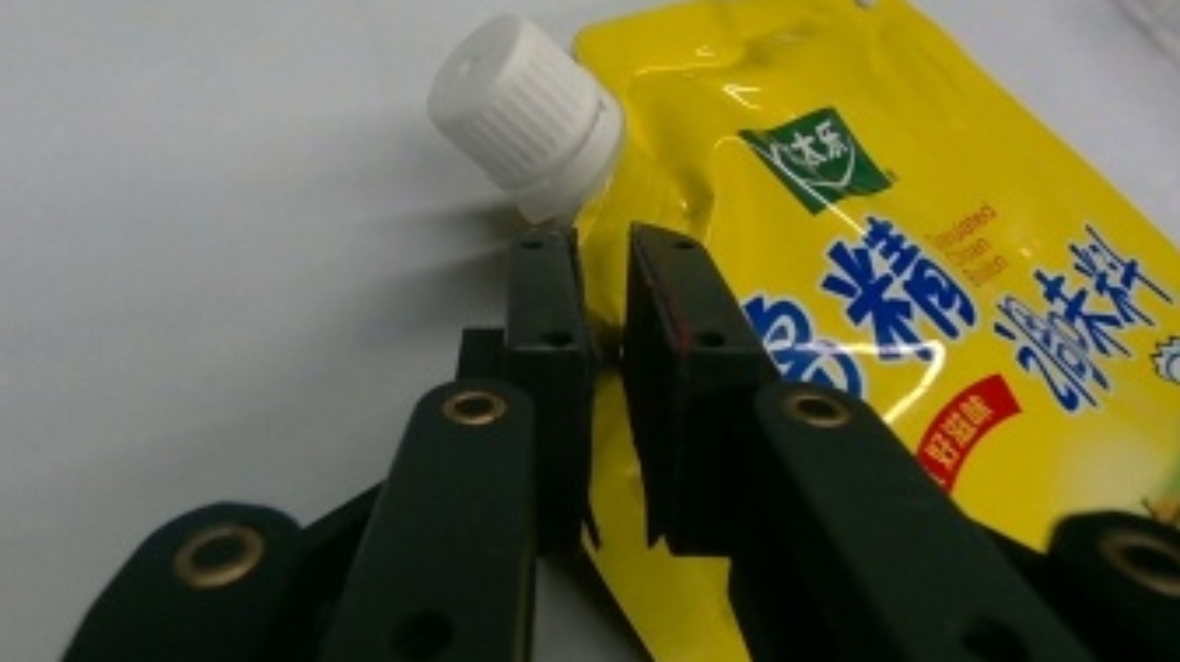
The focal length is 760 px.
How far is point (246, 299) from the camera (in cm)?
10.9
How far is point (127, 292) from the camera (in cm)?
10.4
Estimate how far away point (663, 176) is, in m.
0.111
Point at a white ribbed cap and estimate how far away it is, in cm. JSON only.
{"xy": [519, 113], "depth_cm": 9.0}
